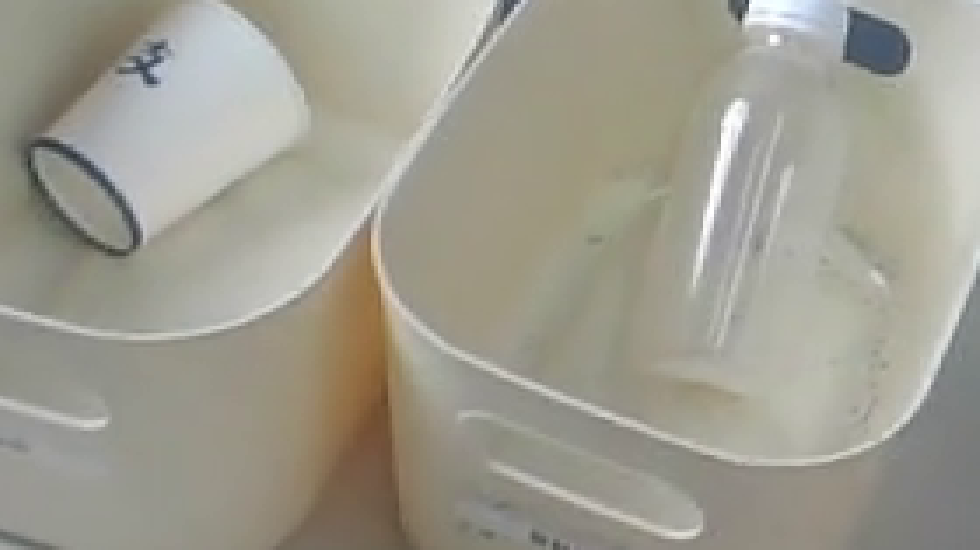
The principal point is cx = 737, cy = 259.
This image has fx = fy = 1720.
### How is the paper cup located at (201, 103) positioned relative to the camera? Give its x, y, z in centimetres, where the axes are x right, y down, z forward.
(-20.5, -5.9, 66.2)

